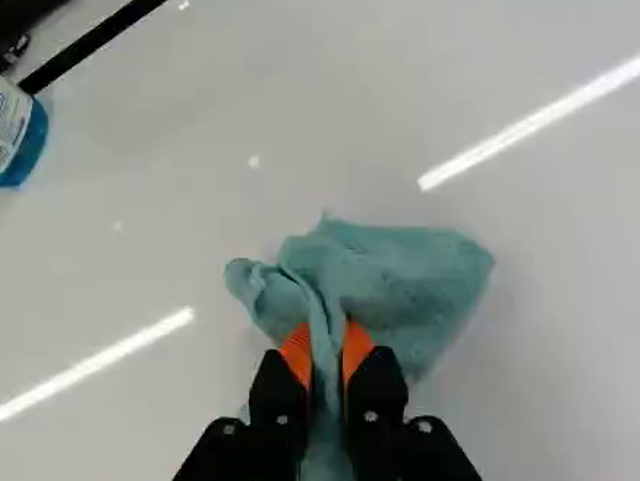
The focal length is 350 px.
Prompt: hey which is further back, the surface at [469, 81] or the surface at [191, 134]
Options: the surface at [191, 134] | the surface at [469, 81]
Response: the surface at [191, 134]

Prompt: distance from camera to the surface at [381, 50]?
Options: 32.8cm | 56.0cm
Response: 32.8cm

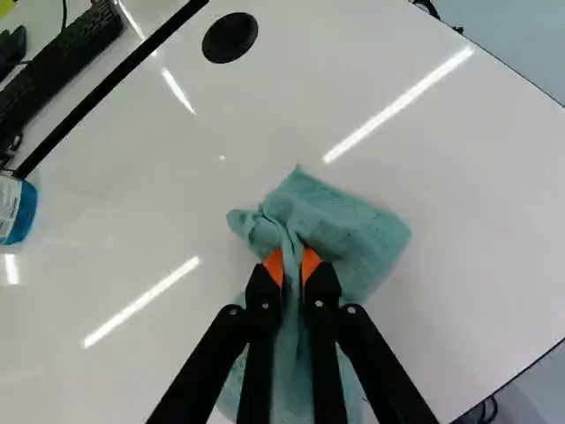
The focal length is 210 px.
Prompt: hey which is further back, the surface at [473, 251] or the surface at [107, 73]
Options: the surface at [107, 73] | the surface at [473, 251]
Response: the surface at [107, 73]

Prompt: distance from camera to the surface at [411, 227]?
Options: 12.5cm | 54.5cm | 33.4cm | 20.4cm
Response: 20.4cm

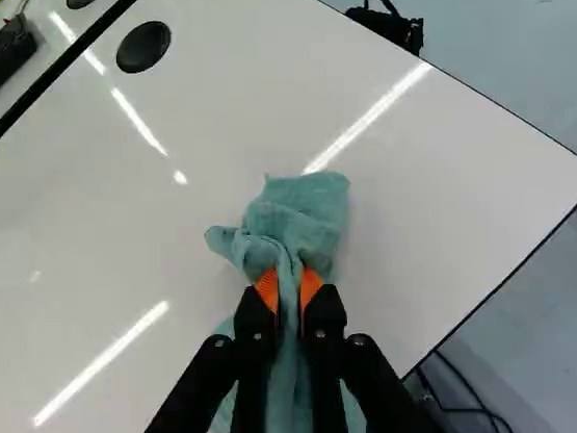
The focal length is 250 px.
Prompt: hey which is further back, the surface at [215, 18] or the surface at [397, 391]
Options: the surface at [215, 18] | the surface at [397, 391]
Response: the surface at [215, 18]

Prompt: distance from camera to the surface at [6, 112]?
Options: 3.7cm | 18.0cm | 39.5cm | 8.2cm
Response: 39.5cm

